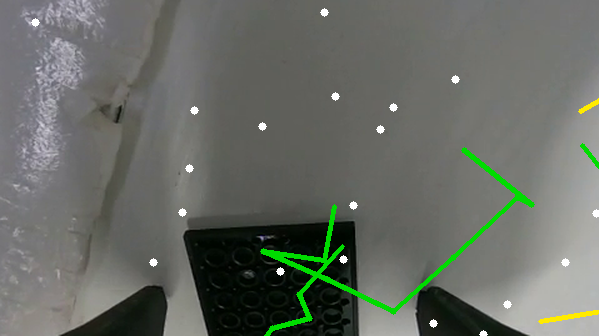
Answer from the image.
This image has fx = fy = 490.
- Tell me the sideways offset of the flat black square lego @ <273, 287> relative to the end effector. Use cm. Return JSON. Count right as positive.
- {"right_cm": -0.5}
